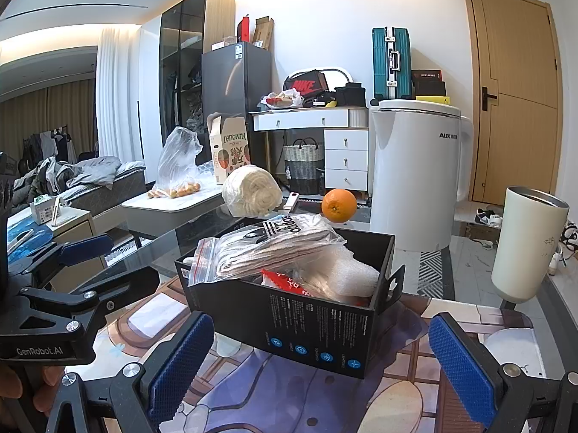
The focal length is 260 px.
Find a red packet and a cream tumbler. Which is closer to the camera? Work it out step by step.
Red packet: at (286, 284), depth ~ 18.5 cm
Cream tumbler: at (527, 245), depth ~ 22.0 cm
Comparison: 18.5 < 22.0
Answer: red packet
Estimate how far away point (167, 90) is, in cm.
221.8
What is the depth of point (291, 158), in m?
2.155
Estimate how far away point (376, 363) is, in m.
0.199
